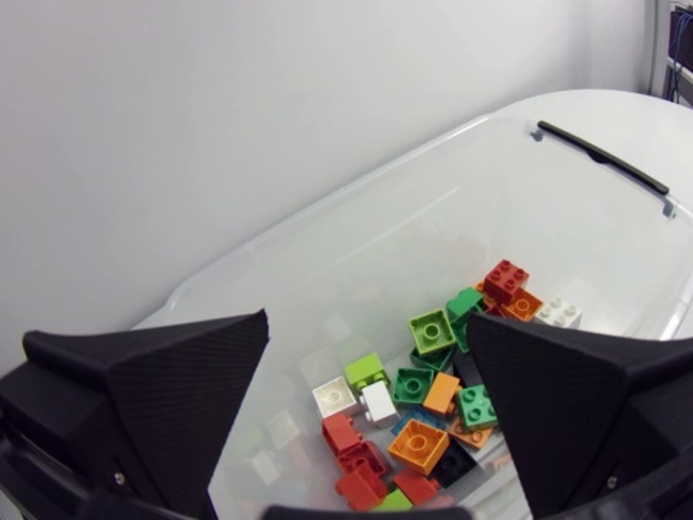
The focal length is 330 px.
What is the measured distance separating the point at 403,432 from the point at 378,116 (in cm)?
42.4

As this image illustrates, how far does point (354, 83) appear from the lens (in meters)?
0.41

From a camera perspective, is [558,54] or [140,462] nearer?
[140,462]

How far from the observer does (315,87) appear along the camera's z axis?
1.276 feet

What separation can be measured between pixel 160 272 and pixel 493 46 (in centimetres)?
68.8

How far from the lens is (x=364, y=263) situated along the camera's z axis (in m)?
0.23

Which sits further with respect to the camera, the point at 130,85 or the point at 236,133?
the point at 236,133

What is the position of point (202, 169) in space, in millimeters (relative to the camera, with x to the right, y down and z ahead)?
(-187, -113, 383)

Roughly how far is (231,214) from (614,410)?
1.515 ft

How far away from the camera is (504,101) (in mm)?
566

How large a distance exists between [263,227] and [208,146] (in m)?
0.15

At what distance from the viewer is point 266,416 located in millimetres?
194

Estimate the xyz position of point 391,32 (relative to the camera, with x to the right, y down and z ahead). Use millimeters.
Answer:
(61, -323, 382)

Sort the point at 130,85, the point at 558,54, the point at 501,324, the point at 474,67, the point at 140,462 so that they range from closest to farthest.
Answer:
the point at 140,462, the point at 501,324, the point at 130,85, the point at 474,67, the point at 558,54

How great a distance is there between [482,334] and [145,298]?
498mm

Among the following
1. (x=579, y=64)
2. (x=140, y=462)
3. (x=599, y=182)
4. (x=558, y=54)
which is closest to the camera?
(x=140, y=462)

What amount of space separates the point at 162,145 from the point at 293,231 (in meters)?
0.27

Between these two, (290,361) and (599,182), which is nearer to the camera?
(599,182)

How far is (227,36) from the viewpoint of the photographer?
29.6cm

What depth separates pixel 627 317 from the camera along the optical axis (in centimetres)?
16.9

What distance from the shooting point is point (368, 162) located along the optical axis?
50.1 centimetres

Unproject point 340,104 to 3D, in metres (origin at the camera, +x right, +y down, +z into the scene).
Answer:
(-0.011, -0.216, 0.421)

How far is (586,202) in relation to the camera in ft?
0.58
